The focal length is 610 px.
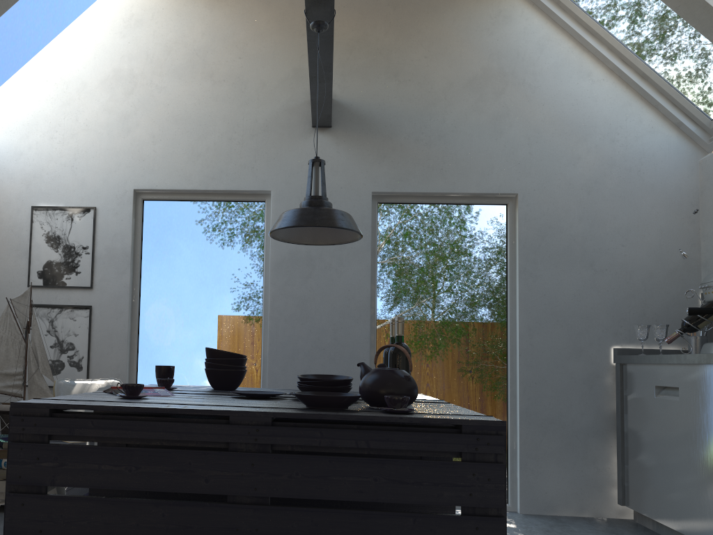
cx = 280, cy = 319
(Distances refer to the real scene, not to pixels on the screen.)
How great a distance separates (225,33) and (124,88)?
2.70 ft

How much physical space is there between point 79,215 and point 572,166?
3.42 metres

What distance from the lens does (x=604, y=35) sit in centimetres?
404

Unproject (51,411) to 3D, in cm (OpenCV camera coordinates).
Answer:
(-72, 29, 190)

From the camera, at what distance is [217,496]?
8.12 feet

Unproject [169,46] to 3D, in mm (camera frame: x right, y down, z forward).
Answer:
(-781, -1959, 4370)

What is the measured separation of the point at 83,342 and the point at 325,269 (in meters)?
1.77

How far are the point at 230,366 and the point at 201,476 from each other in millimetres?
1192

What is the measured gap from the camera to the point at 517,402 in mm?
4052

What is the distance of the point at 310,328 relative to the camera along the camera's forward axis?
416 centimetres

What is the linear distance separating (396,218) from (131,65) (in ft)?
7.17

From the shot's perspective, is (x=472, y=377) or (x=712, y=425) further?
(x=472, y=377)

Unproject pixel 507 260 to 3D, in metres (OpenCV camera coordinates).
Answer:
(1.55, -0.40, 4.16)

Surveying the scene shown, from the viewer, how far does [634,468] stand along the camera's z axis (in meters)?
3.75

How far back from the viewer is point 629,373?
3.82m

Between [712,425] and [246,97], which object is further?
[246,97]

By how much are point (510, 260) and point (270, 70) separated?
212cm

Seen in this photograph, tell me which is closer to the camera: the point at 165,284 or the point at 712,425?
the point at 712,425

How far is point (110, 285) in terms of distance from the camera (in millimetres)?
4282

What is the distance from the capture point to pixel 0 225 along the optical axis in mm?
4369

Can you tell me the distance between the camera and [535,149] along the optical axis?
163 inches
